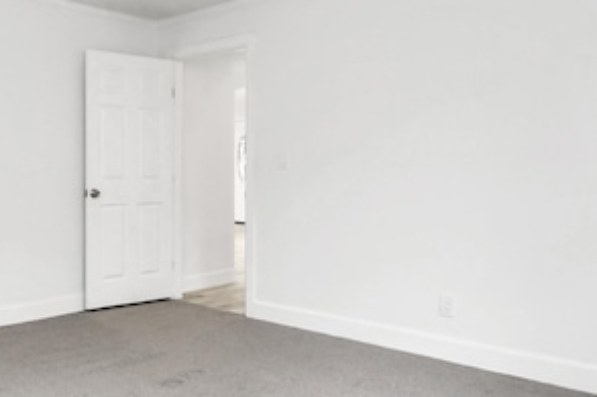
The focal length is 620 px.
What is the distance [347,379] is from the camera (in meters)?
3.53

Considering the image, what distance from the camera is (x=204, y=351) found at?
12.7ft

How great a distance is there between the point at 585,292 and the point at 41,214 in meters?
3.50

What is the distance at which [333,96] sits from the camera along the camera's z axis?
439 cm

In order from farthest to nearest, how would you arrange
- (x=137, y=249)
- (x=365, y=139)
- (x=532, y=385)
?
(x=137, y=249) > (x=365, y=139) > (x=532, y=385)

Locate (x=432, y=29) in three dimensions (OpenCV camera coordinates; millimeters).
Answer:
(779, -1032, 3979)

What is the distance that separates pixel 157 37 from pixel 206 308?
2425 millimetres

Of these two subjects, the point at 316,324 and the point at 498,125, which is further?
the point at 316,324

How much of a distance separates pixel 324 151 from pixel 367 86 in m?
0.53

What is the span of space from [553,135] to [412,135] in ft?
2.55

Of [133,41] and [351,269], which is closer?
[351,269]

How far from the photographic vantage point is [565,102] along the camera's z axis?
3605 millimetres

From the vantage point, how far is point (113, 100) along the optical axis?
188 inches

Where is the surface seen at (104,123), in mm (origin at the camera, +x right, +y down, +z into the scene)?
(-1547, -601, 4740)

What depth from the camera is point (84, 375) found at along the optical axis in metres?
3.27

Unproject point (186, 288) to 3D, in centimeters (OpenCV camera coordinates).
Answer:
(-103, 81, 558)

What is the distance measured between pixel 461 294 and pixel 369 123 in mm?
1195

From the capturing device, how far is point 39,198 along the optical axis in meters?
4.44

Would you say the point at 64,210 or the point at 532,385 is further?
the point at 64,210

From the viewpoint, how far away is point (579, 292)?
11.8 ft

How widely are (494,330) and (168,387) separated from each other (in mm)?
1880

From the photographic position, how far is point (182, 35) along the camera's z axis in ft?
17.2

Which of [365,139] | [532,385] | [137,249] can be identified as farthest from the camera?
[137,249]
